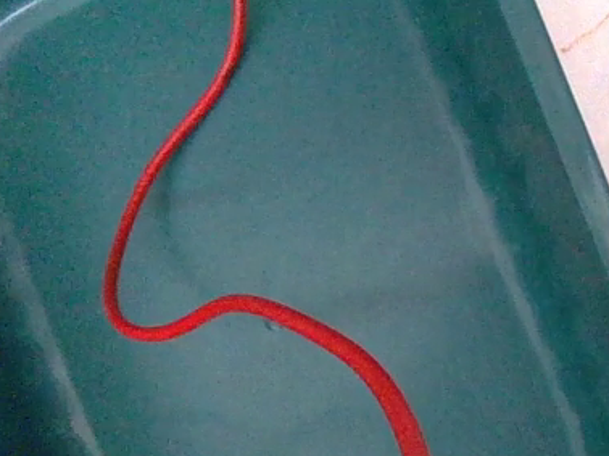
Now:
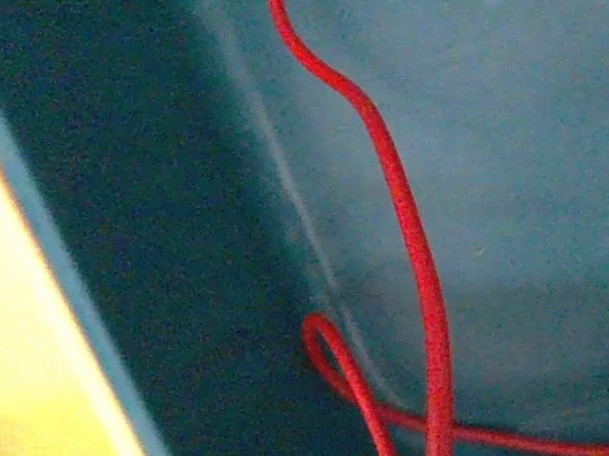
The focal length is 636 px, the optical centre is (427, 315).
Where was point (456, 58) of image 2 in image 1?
[247, 374]
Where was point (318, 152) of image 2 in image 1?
[133, 449]
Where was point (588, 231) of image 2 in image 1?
out of view
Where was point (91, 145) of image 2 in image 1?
out of view
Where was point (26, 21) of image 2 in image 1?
out of view
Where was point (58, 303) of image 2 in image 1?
out of view
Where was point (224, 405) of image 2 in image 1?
out of view
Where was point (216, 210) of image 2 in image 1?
out of view
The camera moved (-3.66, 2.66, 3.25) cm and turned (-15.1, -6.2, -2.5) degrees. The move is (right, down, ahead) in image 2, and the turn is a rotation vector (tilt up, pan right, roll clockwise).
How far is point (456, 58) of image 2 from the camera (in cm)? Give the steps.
Match in image 1: (247, 374)
Lens distortion: small
Corrected for the turn = (247, 374) rotated by (15.1, 6.2, 2.5) degrees = (319, 199)
Shift in y = 199 - 58 = 141 px
Pixels from centre = 199 - 315 = -116 px
Depth = (focal length * move down - pixels from centre * move ahead) / shift = (636 * 2.66 - (-116) * 3.25) / 141 = (1691.76 - (-377)) / 141 = 2068.76 / 141 = 14.7 cm
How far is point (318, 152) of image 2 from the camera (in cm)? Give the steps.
Match in image 1: (133, 449)
Lens distortion: small
Corrected for the turn = (133, 449) rotated by (15.1, 6.2, 2.5) degrees = (216, 267)
Shift in y = 267 - 152 = 115 px
Pixels from centre = 267 - 315 = -48 px
Depth = (focal length * move down - pixels from centre * move ahead) / shift = (636 * 2.66 - (-48) * 3.25) / 115 = (1691.76 - (-156)) / 115 = 1847.76 / 115 = 16.1 cm
